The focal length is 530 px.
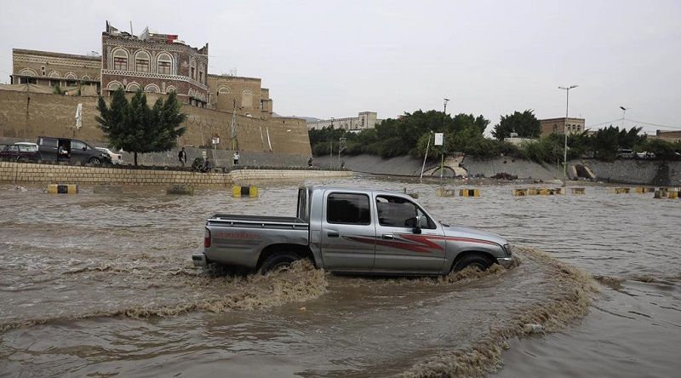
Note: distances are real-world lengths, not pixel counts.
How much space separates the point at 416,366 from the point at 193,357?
2035mm

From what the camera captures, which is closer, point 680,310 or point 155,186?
point 680,310

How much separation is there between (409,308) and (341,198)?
1956 millimetres

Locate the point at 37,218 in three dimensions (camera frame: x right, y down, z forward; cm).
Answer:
(-835, 81, 1472)

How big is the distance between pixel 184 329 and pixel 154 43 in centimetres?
5283

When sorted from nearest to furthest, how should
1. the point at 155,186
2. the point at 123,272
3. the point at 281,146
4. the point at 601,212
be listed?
the point at 123,272
the point at 601,212
the point at 155,186
the point at 281,146

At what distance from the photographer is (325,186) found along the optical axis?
827 cm

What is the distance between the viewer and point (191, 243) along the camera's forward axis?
37.3ft

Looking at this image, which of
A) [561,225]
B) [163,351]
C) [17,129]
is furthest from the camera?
[17,129]

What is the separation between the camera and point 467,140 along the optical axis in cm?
7181

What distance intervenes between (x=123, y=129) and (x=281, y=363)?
2780cm

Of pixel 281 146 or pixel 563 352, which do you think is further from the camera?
pixel 281 146

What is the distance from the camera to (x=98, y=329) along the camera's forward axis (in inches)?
221

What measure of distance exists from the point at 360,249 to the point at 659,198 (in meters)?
34.2

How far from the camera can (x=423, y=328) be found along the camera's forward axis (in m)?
6.05

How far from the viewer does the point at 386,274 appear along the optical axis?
7.92 metres

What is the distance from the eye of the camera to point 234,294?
689cm

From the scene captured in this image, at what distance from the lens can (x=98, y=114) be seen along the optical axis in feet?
141

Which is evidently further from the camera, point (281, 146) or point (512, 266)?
point (281, 146)

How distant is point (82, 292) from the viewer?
23.4 feet

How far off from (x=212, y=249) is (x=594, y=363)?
4849mm

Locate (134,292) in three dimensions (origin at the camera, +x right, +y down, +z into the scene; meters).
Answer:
(-2.79, 1.40, 7.21)

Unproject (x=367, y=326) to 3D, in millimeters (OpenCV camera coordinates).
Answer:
(305, 1563, 6066)
